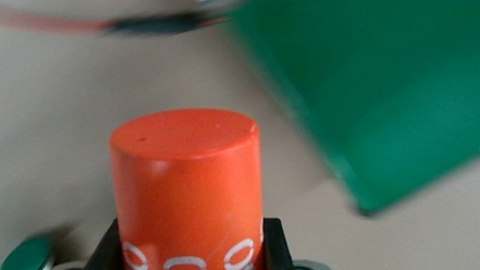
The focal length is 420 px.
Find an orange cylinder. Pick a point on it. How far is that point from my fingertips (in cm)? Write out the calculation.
Where the fingertips would meet: pixel (197, 239), depth ≈ 16.4 cm
Orange cylinder: pixel (185, 164), depth ≈ 11.0 cm
Ahead = object depth - fingertip depth = 11.0 - 16.4 = -5.4 cm
Right of the fingertips ≈ 0.0 cm
Down from the fingertips ≈ -4.0 cm
Total distance = √(ahead² + right² + down²) = √((-5.4)² + 0.0² + (-4.0)²) = 6.7 cm
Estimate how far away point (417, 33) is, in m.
0.20
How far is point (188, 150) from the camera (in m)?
0.12
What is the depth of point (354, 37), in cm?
19.6
